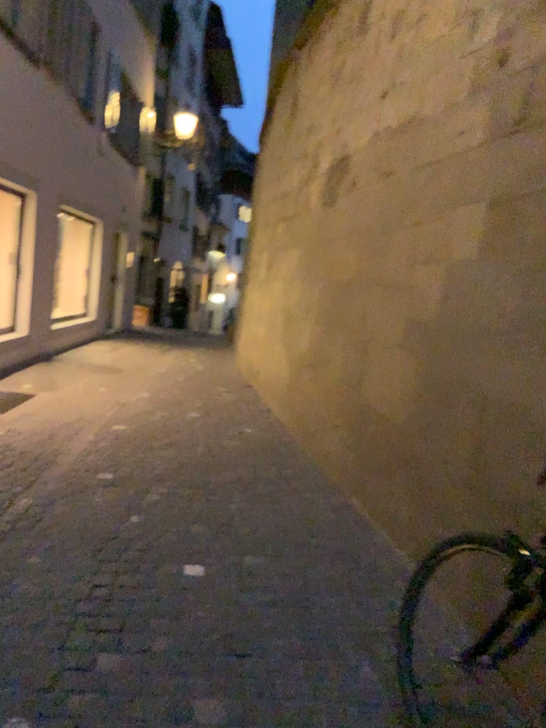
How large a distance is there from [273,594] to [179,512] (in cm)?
98

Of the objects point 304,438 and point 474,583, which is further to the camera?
point 304,438

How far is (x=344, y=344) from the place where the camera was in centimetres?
410

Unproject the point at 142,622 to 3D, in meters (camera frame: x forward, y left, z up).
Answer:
(2.33, 0.50, -1.02)

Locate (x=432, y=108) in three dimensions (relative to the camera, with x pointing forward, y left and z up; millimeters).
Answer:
(3299, -871, 1347)

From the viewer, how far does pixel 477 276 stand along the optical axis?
2641mm

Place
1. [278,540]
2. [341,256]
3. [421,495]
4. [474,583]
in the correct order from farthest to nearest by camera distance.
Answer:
1. [341,256]
2. [278,540]
3. [421,495]
4. [474,583]

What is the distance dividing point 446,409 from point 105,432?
9.95 ft

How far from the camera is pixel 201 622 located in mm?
2361

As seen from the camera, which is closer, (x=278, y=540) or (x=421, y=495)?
(x=421, y=495)

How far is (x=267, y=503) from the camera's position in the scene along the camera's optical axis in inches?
144

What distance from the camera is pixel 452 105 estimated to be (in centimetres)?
308

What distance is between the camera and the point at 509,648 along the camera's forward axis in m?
1.60

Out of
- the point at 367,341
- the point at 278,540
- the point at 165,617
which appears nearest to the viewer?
the point at 165,617

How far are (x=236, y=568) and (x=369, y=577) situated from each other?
626 mm

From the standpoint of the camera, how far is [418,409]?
9.88 feet

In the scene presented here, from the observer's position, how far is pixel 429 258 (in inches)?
122

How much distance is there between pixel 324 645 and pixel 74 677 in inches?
35.2

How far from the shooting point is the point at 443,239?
2979mm

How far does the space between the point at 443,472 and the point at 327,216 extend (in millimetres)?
2734

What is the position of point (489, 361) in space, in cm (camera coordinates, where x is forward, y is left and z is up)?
(248, -89, -2)

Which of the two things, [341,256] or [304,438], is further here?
[304,438]

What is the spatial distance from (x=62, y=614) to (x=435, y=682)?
4.59ft
